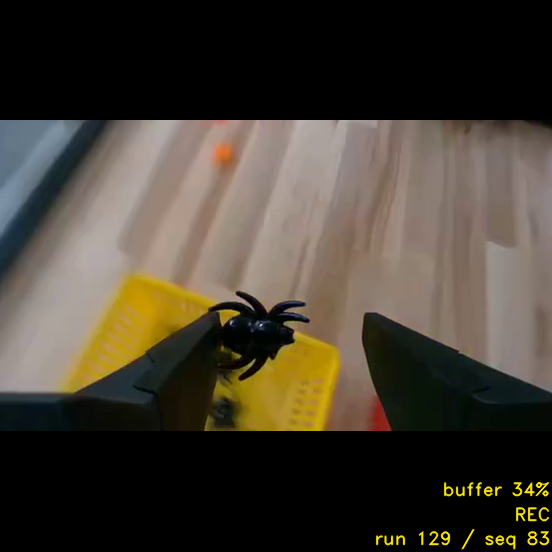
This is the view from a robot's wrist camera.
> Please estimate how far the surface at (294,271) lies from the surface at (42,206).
around 22.8 centimetres
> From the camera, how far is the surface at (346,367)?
around 26.3 centimetres
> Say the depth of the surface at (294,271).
around 29.0 centimetres
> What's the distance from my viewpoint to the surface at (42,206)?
around 27.8 centimetres
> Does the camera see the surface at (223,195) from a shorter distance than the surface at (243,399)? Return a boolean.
false
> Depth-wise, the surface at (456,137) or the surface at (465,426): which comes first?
the surface at (465,426)
